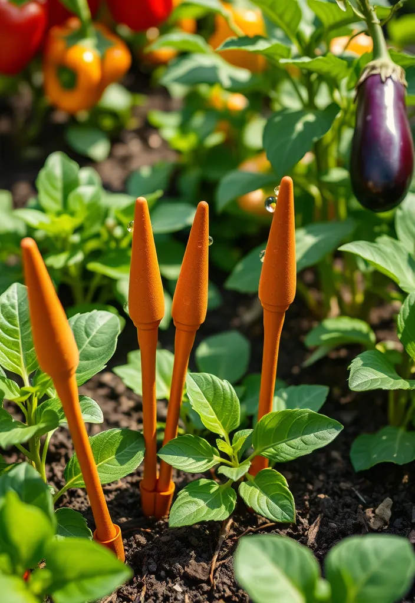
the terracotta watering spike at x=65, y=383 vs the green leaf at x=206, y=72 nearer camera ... The terracotta watering spike.
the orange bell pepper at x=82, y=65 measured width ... 8.6 cm.
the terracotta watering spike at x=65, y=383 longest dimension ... 19.8 cm.
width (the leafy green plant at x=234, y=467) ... 12.6 cm.
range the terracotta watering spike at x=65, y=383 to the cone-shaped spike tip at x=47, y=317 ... 5.2 cm.
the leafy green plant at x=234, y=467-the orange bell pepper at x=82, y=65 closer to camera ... The leafy green plant.
